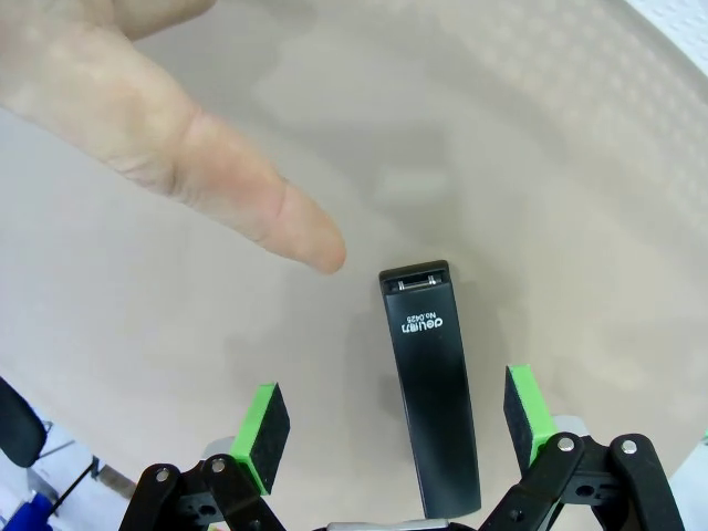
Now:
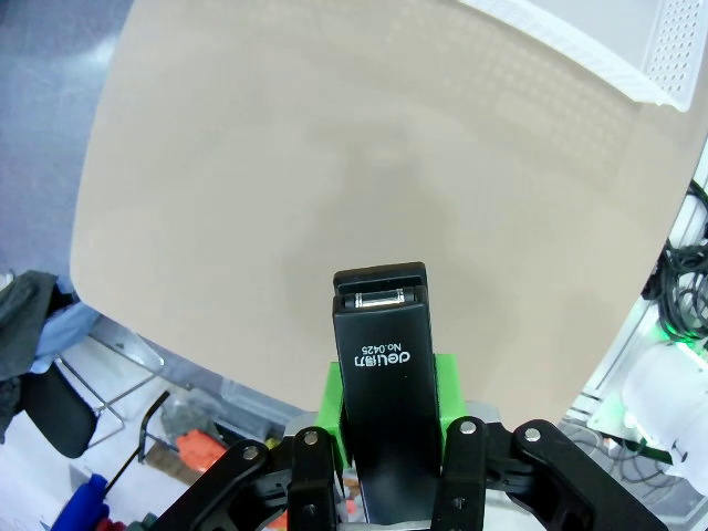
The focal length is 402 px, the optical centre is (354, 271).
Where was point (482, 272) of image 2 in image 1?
hidden
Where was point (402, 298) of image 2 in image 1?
moved
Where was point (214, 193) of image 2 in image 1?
[103, 228]
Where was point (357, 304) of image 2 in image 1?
moved
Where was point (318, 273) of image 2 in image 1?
[257, 378]
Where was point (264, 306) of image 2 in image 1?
[178, 411]
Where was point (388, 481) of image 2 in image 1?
moved
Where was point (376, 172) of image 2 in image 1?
[370, 219]
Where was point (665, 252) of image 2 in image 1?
out of view
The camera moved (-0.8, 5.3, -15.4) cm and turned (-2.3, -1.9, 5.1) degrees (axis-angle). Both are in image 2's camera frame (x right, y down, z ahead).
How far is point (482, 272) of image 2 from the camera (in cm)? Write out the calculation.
Same point in image 1: hidden, so can't triangulate
Depth: about 35.6 cm
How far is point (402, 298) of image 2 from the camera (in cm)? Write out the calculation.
Same point in image 1: it moved, so can't triangulate
Depth: about 11.7 cm
